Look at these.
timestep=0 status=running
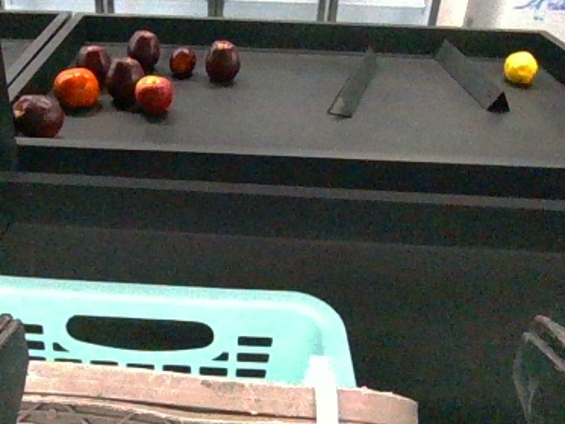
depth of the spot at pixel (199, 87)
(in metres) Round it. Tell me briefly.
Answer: I'd say 1.3 m.
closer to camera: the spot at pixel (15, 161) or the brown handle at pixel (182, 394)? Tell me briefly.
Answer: Pretty sure it's the brown handle at pixel (182, 394).
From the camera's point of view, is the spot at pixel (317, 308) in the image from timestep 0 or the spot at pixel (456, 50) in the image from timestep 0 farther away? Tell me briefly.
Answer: Probably the spot at pixel (456, 50) in the image from timestep 0.
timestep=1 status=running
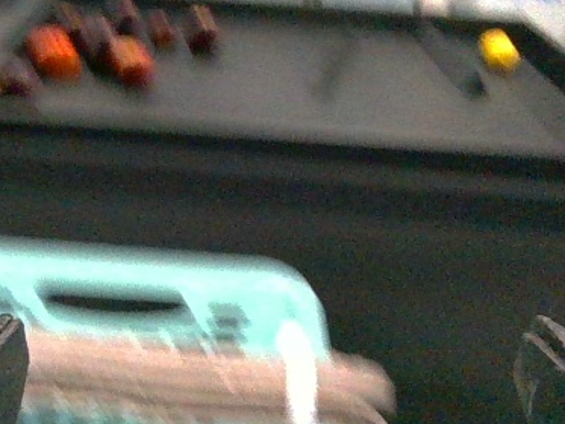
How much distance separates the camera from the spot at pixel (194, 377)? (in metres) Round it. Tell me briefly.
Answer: Roughly 0.2 m.
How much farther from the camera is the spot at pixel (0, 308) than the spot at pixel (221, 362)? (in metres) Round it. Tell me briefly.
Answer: by 0.2 m
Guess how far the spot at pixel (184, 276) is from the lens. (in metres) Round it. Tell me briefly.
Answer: That's 0.4 m.
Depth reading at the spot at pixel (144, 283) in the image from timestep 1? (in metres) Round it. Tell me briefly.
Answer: Around 0.4 m.
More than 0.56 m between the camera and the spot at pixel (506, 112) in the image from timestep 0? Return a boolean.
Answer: true
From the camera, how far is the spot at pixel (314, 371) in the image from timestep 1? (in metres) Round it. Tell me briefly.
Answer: The depth is 0.2 m.
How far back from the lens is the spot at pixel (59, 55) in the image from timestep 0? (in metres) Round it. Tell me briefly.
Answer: Depth: 1.3 m.
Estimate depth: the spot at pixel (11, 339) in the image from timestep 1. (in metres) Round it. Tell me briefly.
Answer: I'd say 0.1 m.
